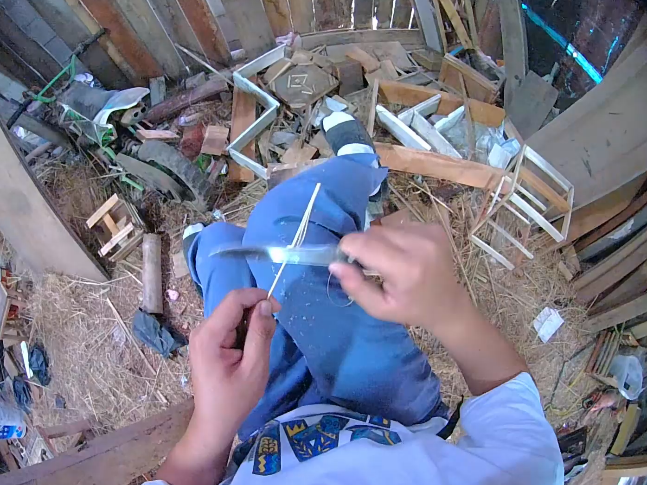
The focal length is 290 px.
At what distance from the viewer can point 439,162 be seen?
2.973 ft

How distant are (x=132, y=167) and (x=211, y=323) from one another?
1036 mm

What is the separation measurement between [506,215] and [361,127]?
2.181 ft

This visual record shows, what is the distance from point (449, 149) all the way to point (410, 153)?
0.570 ft

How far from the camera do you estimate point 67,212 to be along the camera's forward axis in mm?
878

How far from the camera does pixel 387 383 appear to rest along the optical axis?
0.34 meters

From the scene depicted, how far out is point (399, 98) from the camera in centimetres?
108.2

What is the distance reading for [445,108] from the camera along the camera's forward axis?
3.527 ft

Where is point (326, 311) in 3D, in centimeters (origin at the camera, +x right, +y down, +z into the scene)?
(0.4, 7.7, 31.6)

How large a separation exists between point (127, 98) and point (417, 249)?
30.05 inches

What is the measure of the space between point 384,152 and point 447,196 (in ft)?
0.90

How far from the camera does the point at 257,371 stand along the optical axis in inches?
8.36

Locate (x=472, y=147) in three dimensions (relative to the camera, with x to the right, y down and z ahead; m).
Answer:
(0.642, -0.396, 1.039)

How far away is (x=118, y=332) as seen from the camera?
2.959 ft

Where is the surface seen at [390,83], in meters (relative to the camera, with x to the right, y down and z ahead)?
(0.305, -0.664, 1.046)

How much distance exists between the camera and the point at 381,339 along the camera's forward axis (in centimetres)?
33.6

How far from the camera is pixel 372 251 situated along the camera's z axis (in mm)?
227
